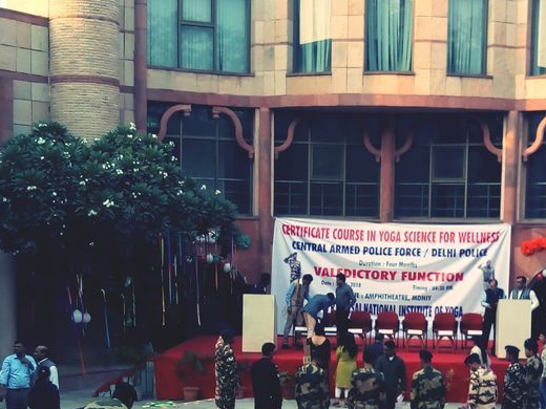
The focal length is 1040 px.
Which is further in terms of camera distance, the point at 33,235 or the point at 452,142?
the point at 452,142

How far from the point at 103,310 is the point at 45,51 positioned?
5414mm

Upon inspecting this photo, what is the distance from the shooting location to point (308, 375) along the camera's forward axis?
13.8m

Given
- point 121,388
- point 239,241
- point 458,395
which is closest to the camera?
point 121,388

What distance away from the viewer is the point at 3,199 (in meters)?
19.4

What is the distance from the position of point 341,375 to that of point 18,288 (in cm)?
885

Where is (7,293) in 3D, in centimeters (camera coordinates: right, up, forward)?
(-520, -177, 2091)

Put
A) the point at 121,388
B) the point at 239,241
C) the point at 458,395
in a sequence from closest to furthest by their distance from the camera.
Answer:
the point at 121,388, the point at 458,395, the point at 239,241

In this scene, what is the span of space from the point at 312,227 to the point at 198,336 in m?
3.43

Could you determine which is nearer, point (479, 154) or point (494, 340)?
point (494, 340)

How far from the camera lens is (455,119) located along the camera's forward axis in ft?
79.4

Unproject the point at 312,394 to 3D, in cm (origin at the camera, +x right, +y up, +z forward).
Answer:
(53, -256, 1385)

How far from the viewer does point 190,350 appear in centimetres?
1911

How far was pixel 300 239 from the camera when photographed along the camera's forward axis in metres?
22.1

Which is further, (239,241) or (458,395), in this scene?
(239,241)

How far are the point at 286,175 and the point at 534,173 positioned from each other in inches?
226

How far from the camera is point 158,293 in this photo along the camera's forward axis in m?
21.6

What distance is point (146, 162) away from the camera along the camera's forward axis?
65.3 feet

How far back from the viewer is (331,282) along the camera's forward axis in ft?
71.9

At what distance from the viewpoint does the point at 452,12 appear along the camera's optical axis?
23.1 m

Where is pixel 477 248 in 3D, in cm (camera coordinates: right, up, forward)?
(419, -89, 2116)

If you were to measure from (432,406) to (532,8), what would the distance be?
12656 mm

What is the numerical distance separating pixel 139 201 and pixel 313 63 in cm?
627
